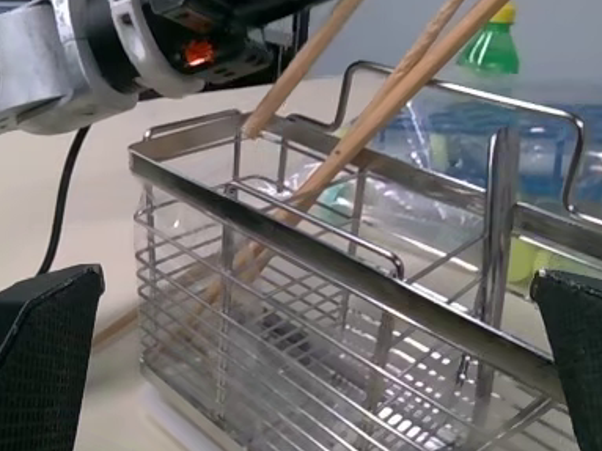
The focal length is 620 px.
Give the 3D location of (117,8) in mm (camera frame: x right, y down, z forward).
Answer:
(-73, -86, 241)

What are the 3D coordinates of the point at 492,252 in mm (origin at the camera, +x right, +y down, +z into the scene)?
(70, 10, 238)

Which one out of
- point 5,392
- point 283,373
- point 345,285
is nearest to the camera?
point 5,392

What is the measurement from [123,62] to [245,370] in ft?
0.458

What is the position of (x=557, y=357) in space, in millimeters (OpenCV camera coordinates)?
(39, 20, 100)

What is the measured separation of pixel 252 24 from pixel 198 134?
5.3 cm

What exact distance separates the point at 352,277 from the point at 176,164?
0.119 m

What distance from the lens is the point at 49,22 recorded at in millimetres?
253

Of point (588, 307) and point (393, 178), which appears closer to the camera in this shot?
point (588, 307)

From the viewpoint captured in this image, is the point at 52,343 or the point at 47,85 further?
the point at 47,85

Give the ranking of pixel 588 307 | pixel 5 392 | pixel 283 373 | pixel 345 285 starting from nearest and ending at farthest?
pixel 5 392 → pixel 588 307 → pixel 345 285 → pixel 283 373

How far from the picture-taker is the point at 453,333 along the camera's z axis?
0.170 meters

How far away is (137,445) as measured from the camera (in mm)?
296

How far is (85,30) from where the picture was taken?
255 mm

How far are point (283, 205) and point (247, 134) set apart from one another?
3.2cm

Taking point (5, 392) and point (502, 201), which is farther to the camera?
point (502, 201)

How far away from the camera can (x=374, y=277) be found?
0.181m

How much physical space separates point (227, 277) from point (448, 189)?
9.2 cm

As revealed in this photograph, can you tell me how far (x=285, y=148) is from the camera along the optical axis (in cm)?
28.4

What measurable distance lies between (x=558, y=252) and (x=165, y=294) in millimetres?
160

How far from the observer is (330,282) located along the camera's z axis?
195 millimetres

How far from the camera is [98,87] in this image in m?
0.262

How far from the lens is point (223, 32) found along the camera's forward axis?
0.244m
